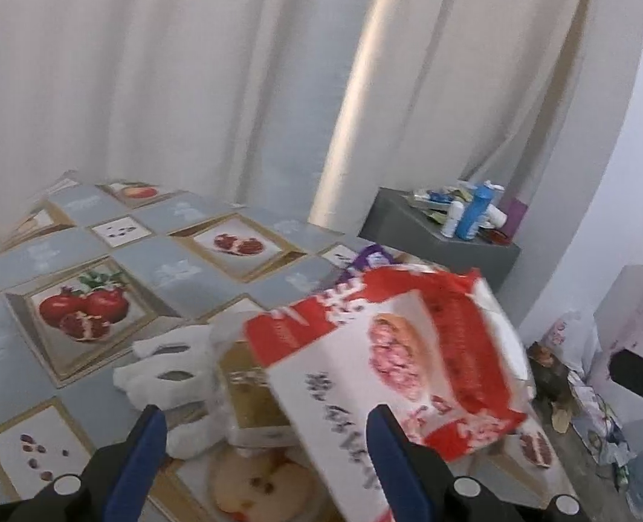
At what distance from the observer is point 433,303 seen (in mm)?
246

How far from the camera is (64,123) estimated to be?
0.836 meters

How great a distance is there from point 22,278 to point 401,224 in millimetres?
965

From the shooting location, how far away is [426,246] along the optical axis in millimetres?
1007

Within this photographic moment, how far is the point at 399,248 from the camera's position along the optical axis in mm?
1088

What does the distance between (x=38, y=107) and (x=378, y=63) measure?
97.5 cm

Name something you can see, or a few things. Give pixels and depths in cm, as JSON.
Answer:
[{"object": "small gold box", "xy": [250, 398], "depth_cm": 20.1}, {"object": "fruit-print cloth", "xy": [32, 350], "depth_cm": 20.9}]

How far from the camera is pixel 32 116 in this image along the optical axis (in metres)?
0.783

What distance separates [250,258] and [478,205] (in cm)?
80.6

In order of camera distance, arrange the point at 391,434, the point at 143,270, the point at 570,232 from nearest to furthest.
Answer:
the point at 391,434 → the point at 143,270 → the point at 570,232

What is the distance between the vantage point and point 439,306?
24.4 cm

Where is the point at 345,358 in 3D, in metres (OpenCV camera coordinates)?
(0.016, 0.059, 0.221)

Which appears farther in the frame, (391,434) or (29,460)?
(29,460)

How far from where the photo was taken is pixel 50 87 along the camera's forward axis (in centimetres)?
76.3

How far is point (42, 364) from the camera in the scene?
0.666 feet

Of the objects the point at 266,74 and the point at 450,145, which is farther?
the point at 450,145

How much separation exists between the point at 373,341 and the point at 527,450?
0.222m

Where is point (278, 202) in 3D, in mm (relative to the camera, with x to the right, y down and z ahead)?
(-130, -184, 1135)
